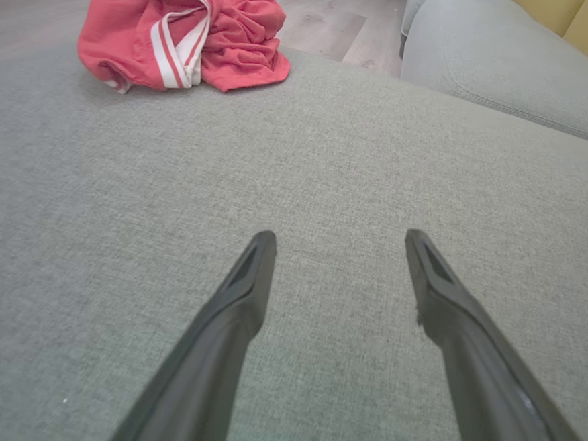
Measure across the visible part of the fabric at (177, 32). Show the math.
Physical size ≈ 16.1 cm
Edges: (83, 27), (275, 38)
Apparent size = sqrt((275 - 83)^2 + (38 - 27)^2) = 192 px
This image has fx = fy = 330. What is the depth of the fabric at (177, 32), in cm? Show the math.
Depth = focal length * physical size / apparent size = 330 * 16.1 / 192 = 27.7 cm
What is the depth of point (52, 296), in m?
0.137
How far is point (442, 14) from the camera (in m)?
1.006
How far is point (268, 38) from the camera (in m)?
0.326
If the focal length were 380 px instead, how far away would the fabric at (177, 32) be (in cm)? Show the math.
Depth = focal length * physical size / apparent size = 380 * 16.1 / 192 = 31.9 cm
